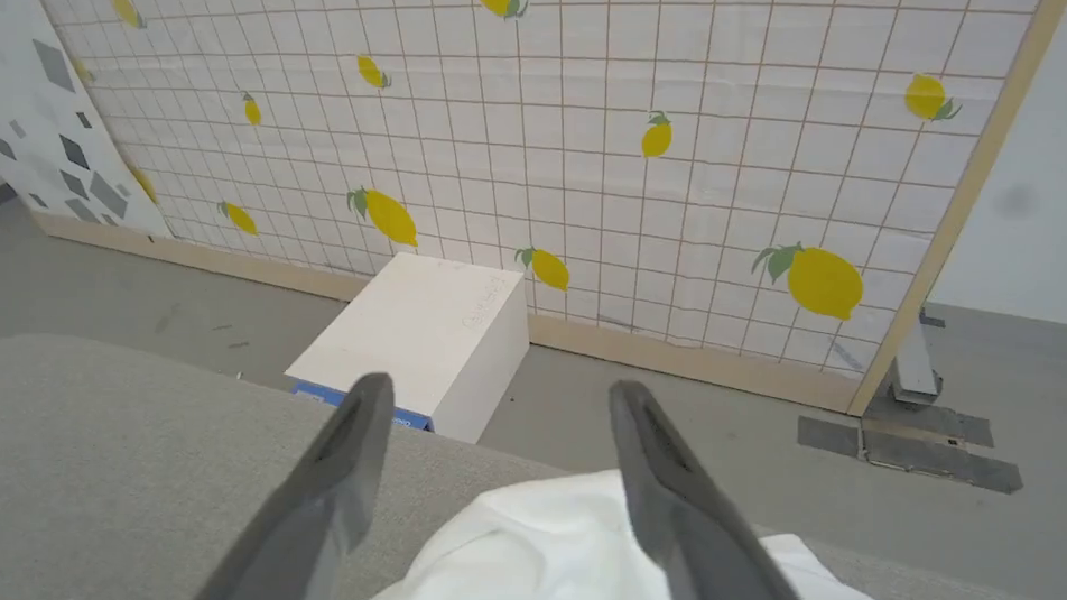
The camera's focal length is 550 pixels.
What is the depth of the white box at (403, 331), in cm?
81.0
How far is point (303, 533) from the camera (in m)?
0.073
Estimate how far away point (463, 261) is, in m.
0.853
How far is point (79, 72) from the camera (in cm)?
93.7
